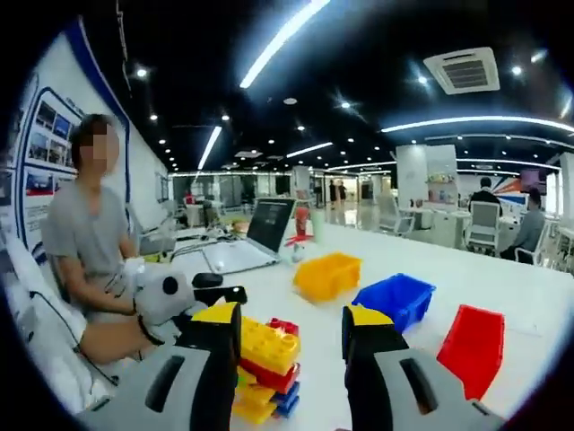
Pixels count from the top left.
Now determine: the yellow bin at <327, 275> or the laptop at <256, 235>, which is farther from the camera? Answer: the laptop
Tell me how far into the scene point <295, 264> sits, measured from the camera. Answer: about 0.70 m
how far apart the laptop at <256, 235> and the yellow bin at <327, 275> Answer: about 0.50 m
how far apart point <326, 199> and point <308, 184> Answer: about 0.66 m
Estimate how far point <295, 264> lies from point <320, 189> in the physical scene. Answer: about 4.49 m
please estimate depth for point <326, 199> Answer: about 4.98 m
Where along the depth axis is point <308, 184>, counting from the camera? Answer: about 5.08 m
